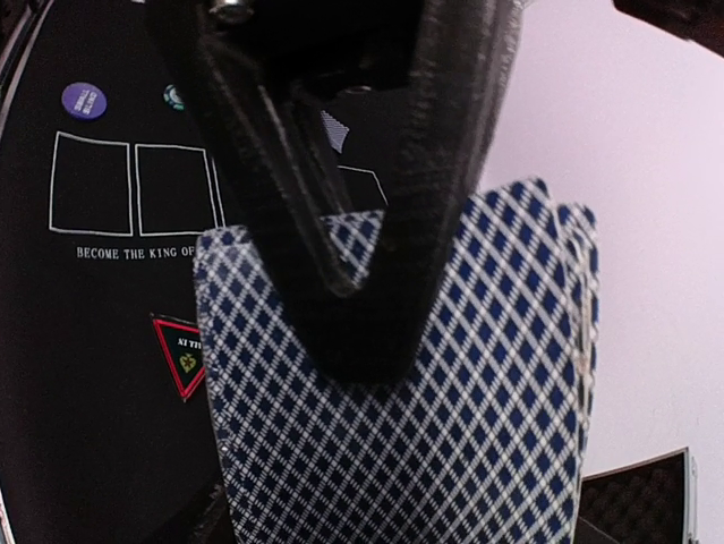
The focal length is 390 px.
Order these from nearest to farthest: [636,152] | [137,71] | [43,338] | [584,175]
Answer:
[43,338] < [137,71] < [636,152] < [584,175]

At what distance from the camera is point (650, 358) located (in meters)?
0.47

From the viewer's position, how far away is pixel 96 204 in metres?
0.25

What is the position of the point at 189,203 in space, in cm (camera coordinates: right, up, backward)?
(-15.1, 6.0, -31.3)

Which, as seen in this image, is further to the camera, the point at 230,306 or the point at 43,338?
the point at 43,338

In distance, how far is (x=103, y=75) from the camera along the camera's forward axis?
290 mm

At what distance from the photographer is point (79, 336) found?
210mm

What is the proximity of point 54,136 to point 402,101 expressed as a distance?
1.869 ft

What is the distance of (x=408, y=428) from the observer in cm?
6.3

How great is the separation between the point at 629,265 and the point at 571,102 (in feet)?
0.96

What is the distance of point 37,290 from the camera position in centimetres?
19.7

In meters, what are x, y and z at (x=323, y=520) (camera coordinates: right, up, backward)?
(-0.008, -0.049, -0.065)

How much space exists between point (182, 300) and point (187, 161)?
0.454ft

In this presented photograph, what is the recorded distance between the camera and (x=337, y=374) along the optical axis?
66 millimetres

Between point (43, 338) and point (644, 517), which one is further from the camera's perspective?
point (644, 517)

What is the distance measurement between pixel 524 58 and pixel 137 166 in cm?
67.4

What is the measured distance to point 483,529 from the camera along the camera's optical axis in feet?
0.19

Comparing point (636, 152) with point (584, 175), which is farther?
point (584, 175)

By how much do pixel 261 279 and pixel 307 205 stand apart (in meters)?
0.02

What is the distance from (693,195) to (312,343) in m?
0.63

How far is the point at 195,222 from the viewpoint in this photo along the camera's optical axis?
310mm

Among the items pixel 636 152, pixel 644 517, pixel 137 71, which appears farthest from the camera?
pixel 636 152

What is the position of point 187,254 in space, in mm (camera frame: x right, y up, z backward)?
(-142, 14, -293)
